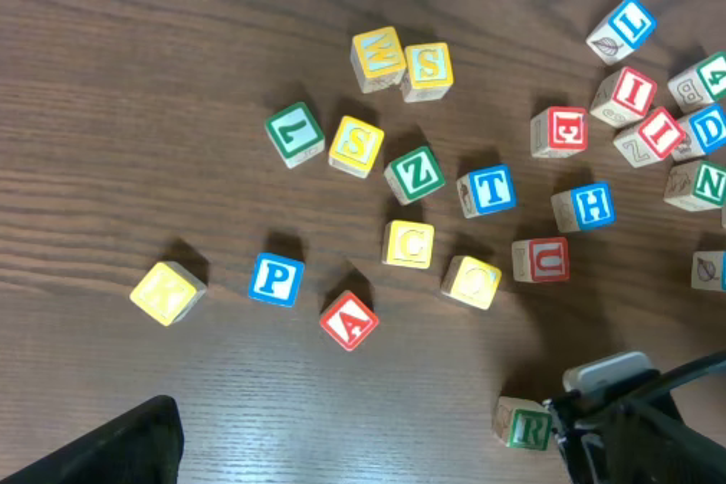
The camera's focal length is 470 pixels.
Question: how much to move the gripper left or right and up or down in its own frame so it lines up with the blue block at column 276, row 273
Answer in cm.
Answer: Move the gripper 7.4 centimetres to the left and 7.1 centimetres down.

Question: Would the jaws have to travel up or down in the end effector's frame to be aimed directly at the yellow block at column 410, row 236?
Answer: It's down.

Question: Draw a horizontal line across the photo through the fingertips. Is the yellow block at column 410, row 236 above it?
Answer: Yes.

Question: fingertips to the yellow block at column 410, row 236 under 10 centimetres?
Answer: no

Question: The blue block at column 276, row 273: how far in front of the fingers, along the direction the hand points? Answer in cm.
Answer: 20.0 centimetres more.

